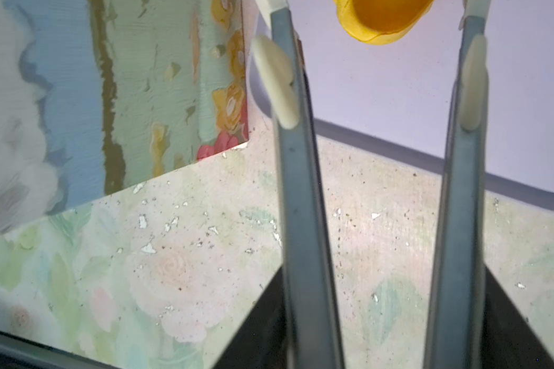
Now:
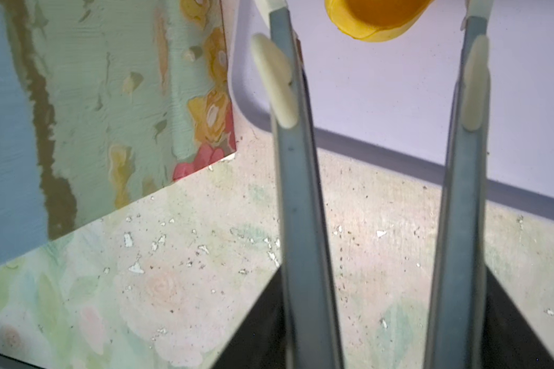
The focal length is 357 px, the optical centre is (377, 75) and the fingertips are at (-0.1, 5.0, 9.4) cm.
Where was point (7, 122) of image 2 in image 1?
[85, 93]
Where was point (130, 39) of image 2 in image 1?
[172, 34]
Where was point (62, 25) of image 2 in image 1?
[126, 19]
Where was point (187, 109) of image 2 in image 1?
[212, 98]
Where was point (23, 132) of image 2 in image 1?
[95, 102]
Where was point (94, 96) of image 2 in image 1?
[144, 79]
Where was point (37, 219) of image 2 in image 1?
[98, 175]
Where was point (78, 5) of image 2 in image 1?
[138, 4]
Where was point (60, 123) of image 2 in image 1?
[119, 98]
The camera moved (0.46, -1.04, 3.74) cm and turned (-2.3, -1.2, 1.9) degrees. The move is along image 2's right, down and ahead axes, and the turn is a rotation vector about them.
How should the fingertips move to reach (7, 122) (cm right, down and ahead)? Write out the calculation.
In image 1: (85, 93)
Lens distortion: small
With the camera's turn undone = (85, 93) rotated by (2.3, 1.2, -1.9) degrees = (98, 88)
Disparity in x = 98 - 7 = 91 px
Pixels from centre = 98 - 377 = -279 px
Depth = (focal length · move right - pixels from centre · move ahead) / disparity = (357 · 0.46 - (-279) · 3.74) / 91 = (164.22 - (-1043.46)) / 91 = 1207.68 / 91 = 13.3 cm
Right of the camera ≈ -13.9 cm
Down from the camera ≈ 1.6 cm
Offset = (right, down, depth) - fingertips = (-13.9, 1.6, 13.3) - (-0.1, 5.0, 9.4) = (-13.8, -3.4, 3.9) cm
Is that point where the fingertips would close? no
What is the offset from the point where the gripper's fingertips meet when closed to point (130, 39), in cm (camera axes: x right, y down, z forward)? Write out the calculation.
In image 1: (172, 34)
Lens distortion: small
With the camera's turn undone = (172, 34) rotated by (2.3, 1.2, -1.9) degrees = (179, 27)
Disparity in x = 179 - 130 = 49 px
Pixels from centre = 179 - 377 = -198 px
Depth = (focal length · move right - pixels from centre · move ahead) / disparity = (357 · 0.46 - (-198) · 3.74) / 49 = (164.22 - (-740.52)) / 49 = 904.74 / 49 = 18.5 cm
Right of the camera = (x - centre x) · depth / focal length = (130 - 377) · 18.5 / 357 = -12.8 cm
Down from the camera = (y - centre y) · depth / focal length = (39 - 75) · 18.5 / 357 = -1.9 cm
Offset = (right, down, depth) - fingertips = (-12.8, -1.9, 18.5) - (-0.1, 5.0, 9.4) = (-12.7, -6.9, 9.1) cm
Is that point where the fingertips would close? no
